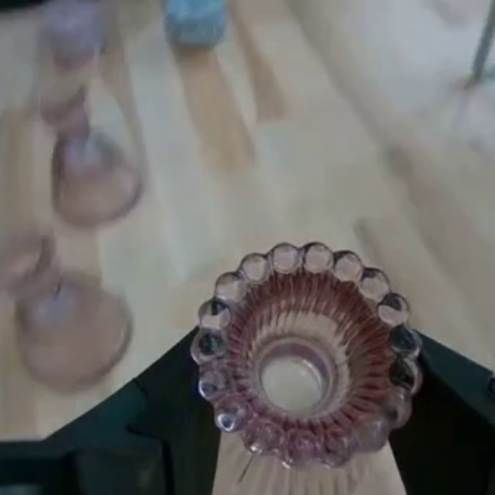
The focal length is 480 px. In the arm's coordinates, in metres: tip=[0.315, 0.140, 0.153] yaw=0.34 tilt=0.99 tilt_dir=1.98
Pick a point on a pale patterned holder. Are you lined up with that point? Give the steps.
Pale patterned holder: at (309, 344)
Spot straight below the gripper: (307, 343)
Gap right in the image ≈ 0.001 m
Gap up in the image ≈ -0.010 m
Image right, in the arm's axes = (cos(yaw), sin(yaw)) = (cos(0.34), sin(0.34)) = (0.943, 0.333)
Image up, in the arm's axes = (-sin(yaw), cos(yaw)) = (-0.333, 0.943)
Move = gap right × image right + gap up × image up = 0.001 × (0.943, 0.333) + (-0.010) × (-0.333, 0.943) = (0.004, -0.009) m
Target = tip + move = (0.315, 0.140) + (0.004, -0.009) = (0.319, 0.131) m
Distance to move = √(0.004² + (-0.009)²) = 0.010 m
Lined up (within 0.02 m)? 0.010 < 0.02, so yes
